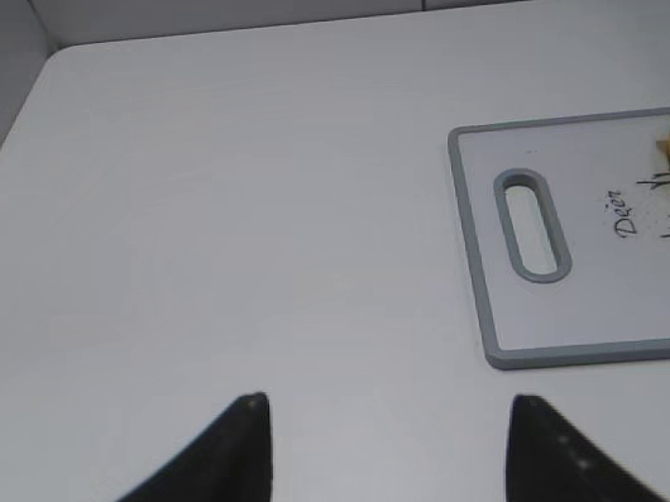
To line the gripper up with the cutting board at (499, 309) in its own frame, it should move 7.5 cm to the right and 8.6 cm down.
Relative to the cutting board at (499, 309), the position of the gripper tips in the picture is lower.
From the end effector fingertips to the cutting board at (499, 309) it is 28.8 cm.
